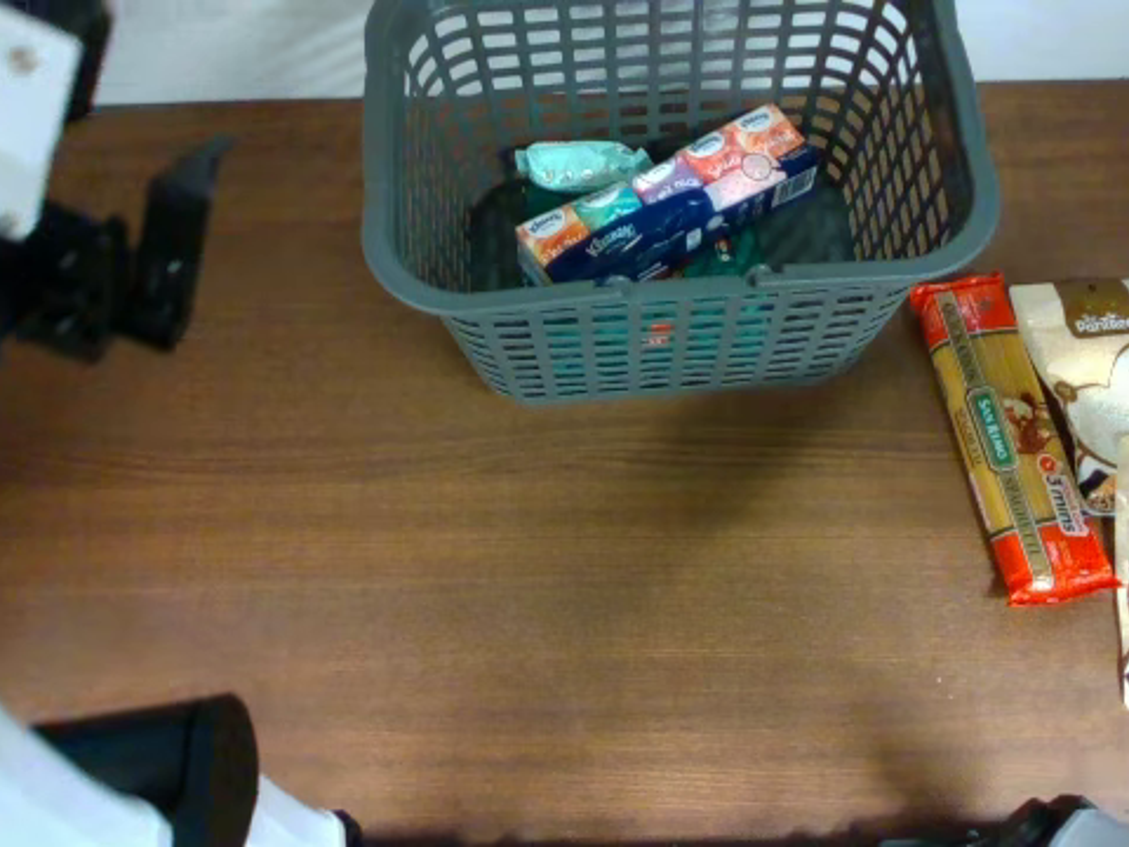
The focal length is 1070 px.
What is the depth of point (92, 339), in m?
0.387
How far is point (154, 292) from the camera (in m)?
0.395
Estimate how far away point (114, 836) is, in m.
0.398
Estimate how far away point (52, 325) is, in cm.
38.5
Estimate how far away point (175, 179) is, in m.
0.386
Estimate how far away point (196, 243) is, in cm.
38.4
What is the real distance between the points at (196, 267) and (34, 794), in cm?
18.7
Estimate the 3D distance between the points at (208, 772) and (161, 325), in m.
0.190
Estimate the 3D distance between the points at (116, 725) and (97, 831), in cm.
9.2
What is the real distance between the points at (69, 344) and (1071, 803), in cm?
64.6
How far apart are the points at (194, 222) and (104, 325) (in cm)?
4.9
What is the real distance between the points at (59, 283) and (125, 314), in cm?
3.7
